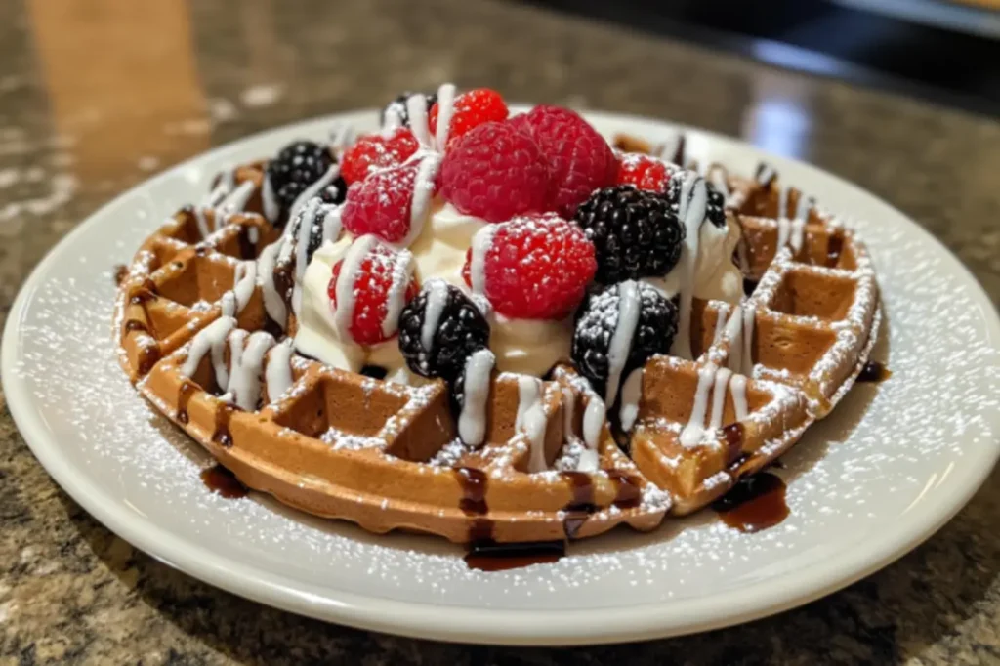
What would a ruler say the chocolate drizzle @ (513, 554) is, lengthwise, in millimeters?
21 millimeters.

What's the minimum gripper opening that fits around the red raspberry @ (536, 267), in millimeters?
23 millimeters.

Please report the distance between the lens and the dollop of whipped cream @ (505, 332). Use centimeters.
34.0 centimeters.

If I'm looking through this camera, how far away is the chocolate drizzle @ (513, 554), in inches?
12.2 inches.

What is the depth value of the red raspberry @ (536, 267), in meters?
0.329 meters.

